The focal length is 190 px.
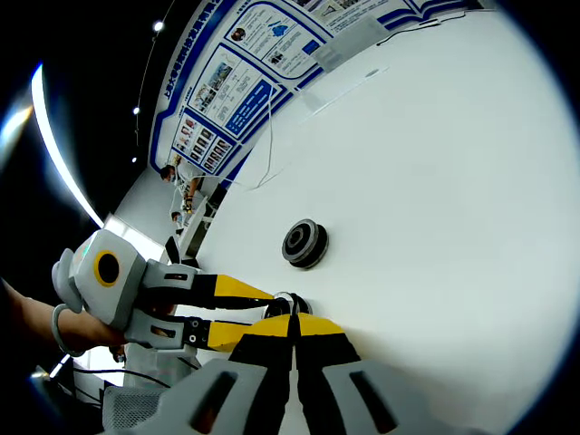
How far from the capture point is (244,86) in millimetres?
1885

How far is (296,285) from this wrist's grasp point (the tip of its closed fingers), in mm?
44

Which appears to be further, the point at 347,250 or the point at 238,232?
the point at 238,232

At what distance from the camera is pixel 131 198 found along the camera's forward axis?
11.183 ft

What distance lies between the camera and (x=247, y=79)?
178.8cm

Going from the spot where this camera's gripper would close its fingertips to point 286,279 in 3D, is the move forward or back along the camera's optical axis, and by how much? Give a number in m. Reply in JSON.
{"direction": "forward", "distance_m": 0.059}

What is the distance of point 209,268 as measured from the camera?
0.42 m

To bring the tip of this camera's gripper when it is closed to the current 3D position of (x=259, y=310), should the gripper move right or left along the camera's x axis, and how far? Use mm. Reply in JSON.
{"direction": "left", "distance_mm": 40}

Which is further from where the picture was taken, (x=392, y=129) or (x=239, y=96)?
(x=239, y=96)

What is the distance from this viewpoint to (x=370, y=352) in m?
0.09

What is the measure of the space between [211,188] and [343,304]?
8.254ft

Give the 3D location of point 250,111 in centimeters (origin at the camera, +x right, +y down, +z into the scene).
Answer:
(-57.8, -151.3, 221.5)

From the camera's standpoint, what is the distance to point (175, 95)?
2.06 metres

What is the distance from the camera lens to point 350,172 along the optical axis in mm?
197

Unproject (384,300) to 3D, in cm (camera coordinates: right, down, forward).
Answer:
(5.5, 4.6, 10.1)

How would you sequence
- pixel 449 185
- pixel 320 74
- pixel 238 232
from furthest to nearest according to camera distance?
pixel 320 74 > pixel 238 232 > pixel 449 185

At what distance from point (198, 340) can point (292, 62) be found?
233.4 cm

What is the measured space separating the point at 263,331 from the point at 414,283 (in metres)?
0.09

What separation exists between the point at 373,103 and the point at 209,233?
24.28 inches

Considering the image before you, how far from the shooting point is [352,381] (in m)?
0.05

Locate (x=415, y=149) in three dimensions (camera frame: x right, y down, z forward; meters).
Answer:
(0.109, -0.068, 0.137)

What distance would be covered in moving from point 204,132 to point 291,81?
1712 millimetres

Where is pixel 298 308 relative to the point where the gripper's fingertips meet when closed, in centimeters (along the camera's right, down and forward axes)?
(-0.1, -0.3, 0.0)

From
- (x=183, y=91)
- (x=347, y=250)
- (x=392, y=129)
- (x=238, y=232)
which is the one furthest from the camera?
(x=183, y=91)

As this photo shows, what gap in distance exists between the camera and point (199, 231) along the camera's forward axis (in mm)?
2139

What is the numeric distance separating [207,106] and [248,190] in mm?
2627

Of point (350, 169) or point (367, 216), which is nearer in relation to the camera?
point (367, 216)
